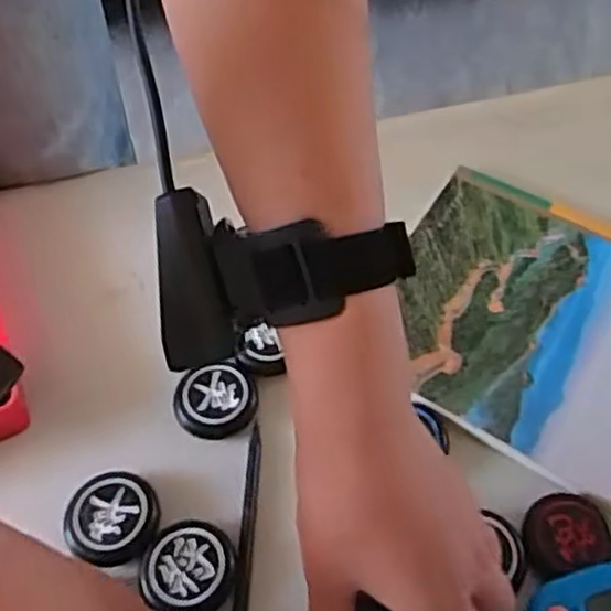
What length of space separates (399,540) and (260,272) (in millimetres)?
113

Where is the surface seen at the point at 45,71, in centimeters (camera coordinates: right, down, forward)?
(-15.8, -14.3, 47.0)

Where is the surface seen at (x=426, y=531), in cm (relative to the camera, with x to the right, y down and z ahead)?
(4.6, 8.5, 30.1)

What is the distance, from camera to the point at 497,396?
0.433m

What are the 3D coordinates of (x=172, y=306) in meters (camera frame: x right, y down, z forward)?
(-0.052, 0.000, 0.310)

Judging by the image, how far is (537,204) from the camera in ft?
1.688

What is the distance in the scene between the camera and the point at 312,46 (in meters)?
0.263

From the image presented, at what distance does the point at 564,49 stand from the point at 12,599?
1.387m

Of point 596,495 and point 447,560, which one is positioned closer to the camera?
point 447,560

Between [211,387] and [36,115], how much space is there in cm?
21.0

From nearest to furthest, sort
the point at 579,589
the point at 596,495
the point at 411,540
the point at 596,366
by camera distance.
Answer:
the point at 411,540
the point at 579,589
the point at 596,495
the point at 596,366

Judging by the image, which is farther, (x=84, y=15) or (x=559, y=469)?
(x=84, y=15)

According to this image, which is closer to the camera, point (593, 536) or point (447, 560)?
point (447, 560)

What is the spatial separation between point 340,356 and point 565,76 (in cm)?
126.4

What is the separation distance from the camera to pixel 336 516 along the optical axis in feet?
0.957

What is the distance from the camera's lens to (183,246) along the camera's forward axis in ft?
1.005

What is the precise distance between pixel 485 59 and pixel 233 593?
3.864 ft

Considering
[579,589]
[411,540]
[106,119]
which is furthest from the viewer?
[106,119]

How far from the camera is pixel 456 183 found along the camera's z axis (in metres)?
0.526

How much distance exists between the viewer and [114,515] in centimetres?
39.8

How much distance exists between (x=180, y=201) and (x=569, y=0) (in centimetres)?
138.7

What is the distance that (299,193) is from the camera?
0.271 meters

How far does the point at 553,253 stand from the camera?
1.621ft
